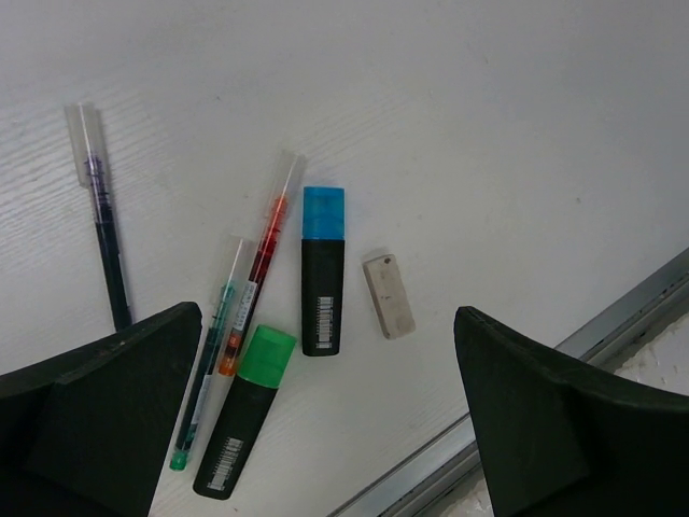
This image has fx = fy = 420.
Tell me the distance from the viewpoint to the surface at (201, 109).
0.247 m
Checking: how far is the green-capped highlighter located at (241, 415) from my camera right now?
0.246 m
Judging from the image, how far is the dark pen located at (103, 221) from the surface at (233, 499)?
0.183 m
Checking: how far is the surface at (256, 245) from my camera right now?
0.258 m
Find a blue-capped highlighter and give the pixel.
(322, 285)
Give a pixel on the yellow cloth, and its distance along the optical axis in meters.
No yellow cloth in view, so I can't say.
